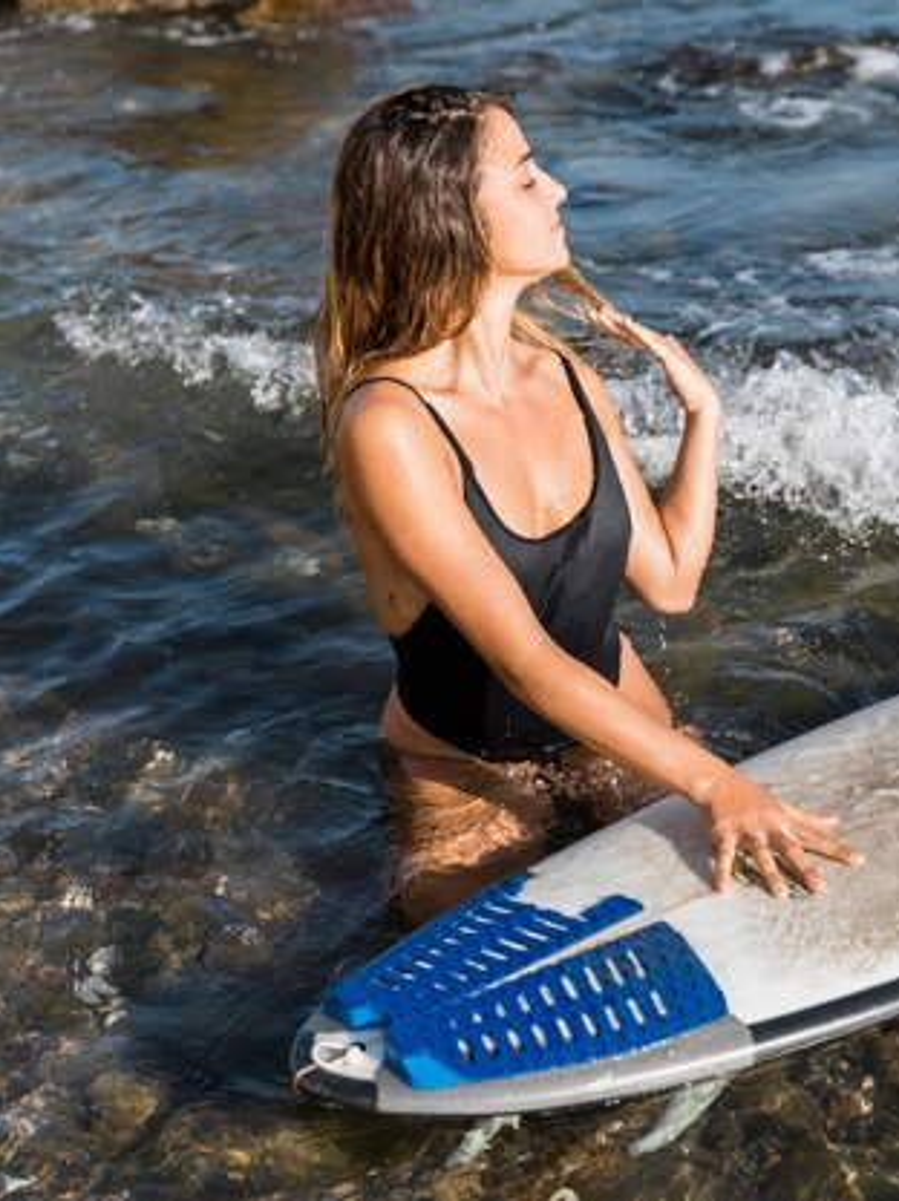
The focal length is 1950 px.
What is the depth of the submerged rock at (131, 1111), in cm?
377.0
